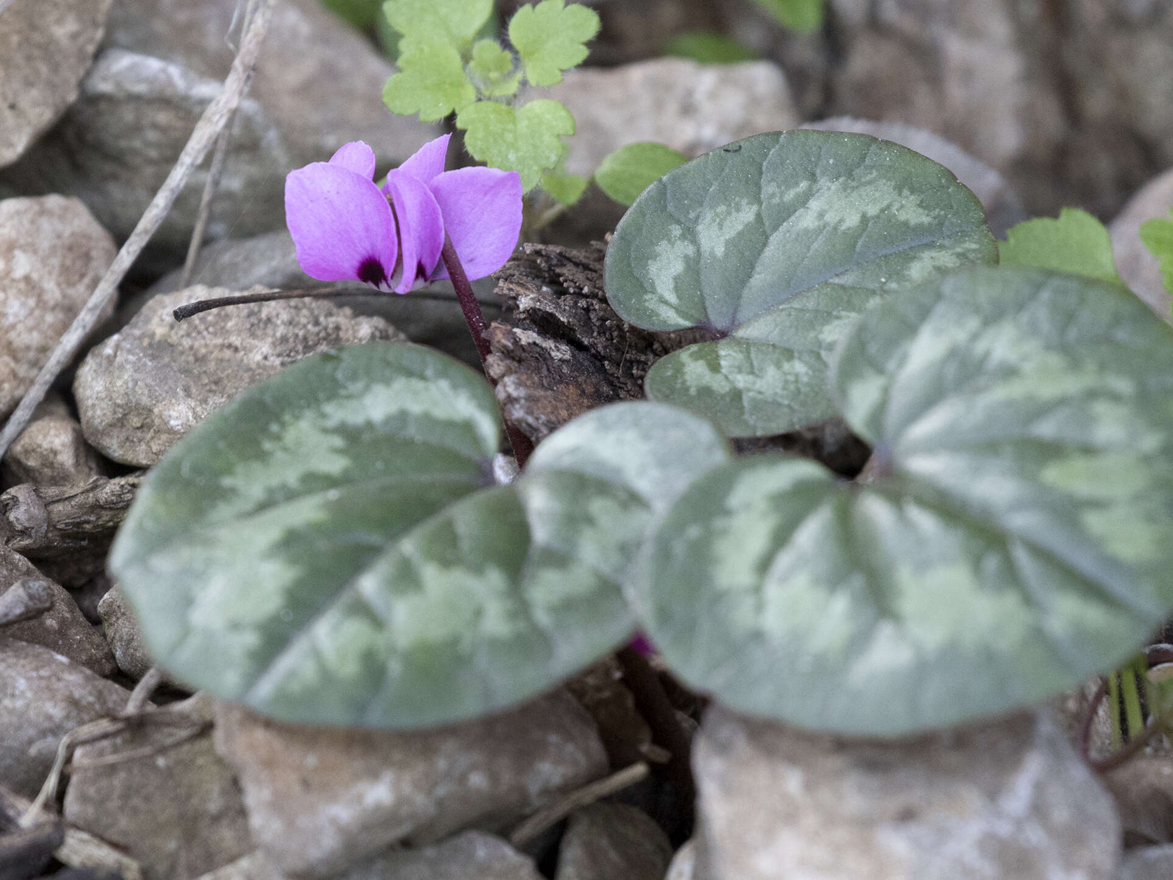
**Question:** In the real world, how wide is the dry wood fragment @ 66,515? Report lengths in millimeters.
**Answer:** 7 millimeters

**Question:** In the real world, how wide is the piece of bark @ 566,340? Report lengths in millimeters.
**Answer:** 18 millimeters

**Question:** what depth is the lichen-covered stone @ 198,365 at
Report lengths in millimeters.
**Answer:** 195 millimeters

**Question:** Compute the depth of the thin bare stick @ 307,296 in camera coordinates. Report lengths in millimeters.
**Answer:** 188 millimeters

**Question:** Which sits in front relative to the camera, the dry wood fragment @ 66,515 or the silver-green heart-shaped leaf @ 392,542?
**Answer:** the silver-green heart-shaped leaf

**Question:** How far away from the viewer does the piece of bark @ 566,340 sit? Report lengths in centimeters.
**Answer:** 18.8 centimeters

